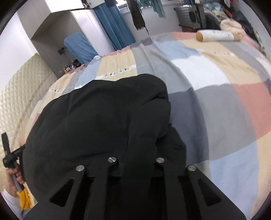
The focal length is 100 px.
Tell me the distance between the patchwork quilt at pixel [220, 105] and the spot at pixel [80, 84]. -> 62.8 cm
Tell me the distance between the spot at pixel [115, 83] and the spot at pixel [129, 111]. -> 6.2 cm
Tell me the distance between the spot at pixel [204, 50] and the spot at pixel [205, 152]. -> 41.9 cm
